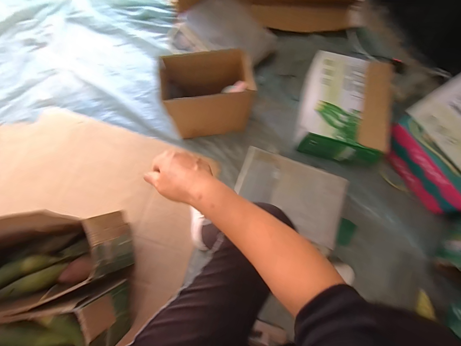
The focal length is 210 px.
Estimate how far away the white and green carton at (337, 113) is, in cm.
78.5
